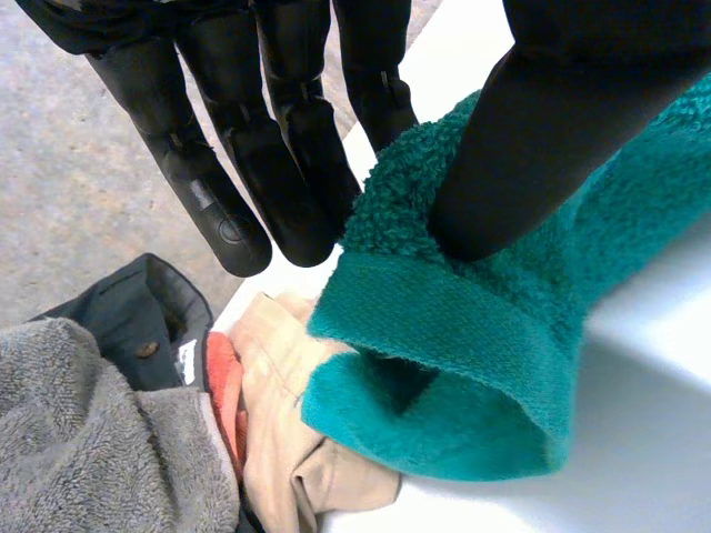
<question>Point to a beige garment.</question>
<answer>[294, 455]</answer>
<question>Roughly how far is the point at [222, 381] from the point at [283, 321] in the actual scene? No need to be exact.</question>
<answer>56 mm</answer>
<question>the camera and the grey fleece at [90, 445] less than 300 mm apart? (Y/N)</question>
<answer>Y</answer>
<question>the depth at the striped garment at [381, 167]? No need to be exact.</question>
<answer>Not in the image</answer>
